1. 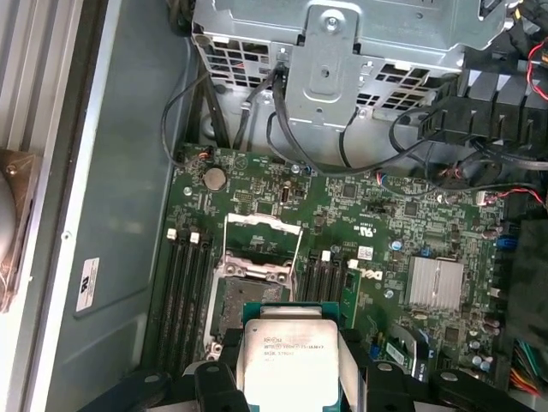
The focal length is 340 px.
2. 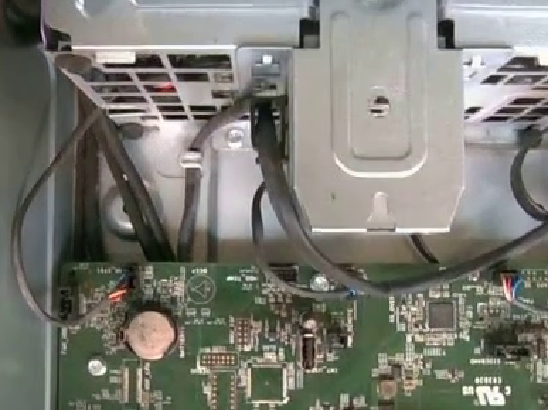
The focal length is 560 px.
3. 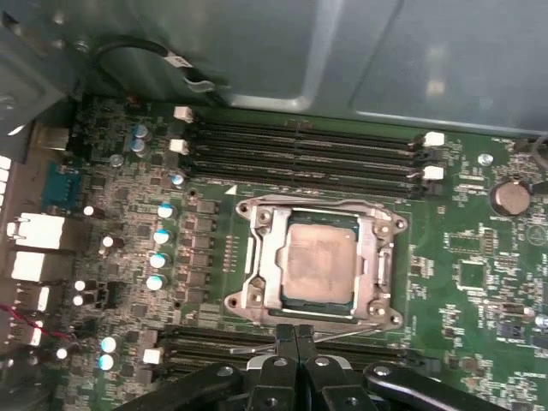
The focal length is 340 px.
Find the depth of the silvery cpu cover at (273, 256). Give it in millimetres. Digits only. 194
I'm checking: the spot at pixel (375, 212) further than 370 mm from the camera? No
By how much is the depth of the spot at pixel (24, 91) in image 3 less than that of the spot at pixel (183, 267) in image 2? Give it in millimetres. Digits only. 92
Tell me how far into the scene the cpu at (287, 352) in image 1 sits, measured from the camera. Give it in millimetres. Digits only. 153
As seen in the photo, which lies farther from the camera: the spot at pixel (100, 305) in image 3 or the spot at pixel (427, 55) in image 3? spot at pixel (100, 305) in image 3
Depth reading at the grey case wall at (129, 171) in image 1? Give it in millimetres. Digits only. 232
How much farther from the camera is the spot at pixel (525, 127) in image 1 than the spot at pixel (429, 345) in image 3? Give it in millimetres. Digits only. 44
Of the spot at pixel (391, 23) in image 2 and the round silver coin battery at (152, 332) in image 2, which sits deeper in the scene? round silver coin battery at (152, 332) in image 2
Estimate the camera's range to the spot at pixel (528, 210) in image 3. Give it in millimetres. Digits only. 207
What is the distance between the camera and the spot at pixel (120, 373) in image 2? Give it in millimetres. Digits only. 231
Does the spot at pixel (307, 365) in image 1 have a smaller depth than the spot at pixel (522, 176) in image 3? Yes
